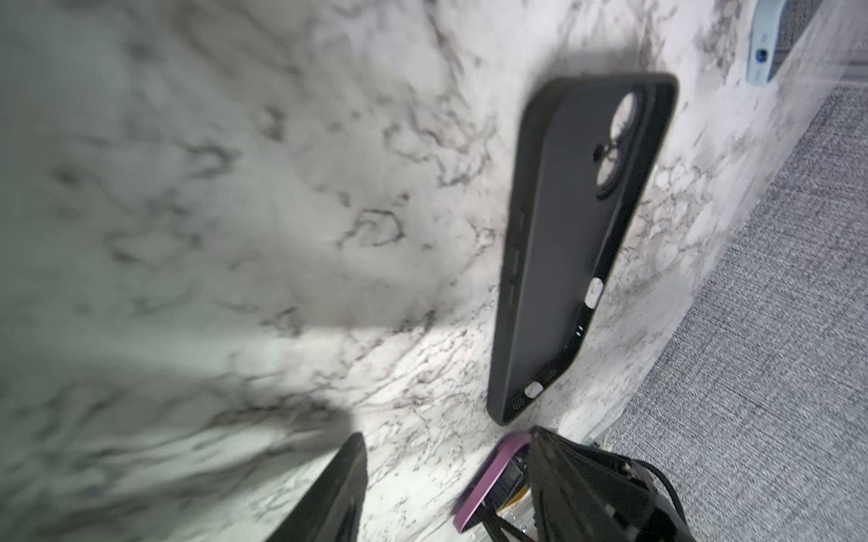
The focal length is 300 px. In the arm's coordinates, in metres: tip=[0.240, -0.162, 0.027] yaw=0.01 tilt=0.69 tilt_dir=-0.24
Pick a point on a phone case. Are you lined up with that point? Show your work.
Phone case: at (577, 235)
Where the gripper would land if it went straight down: (403, 400)
Offset right in the picture ≈ 0.089 m
Offset up in the picture ≈ 0.033 m
Picture right, in the arm's axes = (cos(yaw), sin(yaw)) = (cos(0.01), sin(0.01)) = (1.000, 0.010)
Picture up, in the arm's axes = (-sin(yaw), cos(yaw)) = (-0.010, 1.000)
Move = offset right × picture right + offset up × picture up = 0.089 × (1.000, 0.010) + 0.033 × (-0.010, 1.000) = (0.089, 0.034) m
Target = tip + move = (0.240, -0.162) + (0.089, 0.034) = (0.329, -0.128) m
Distance to move = √(0.089² + 0.034²) = 0.095 m
Lined up (within 0.02 m)? 0.095 ≥ 0.02, so no
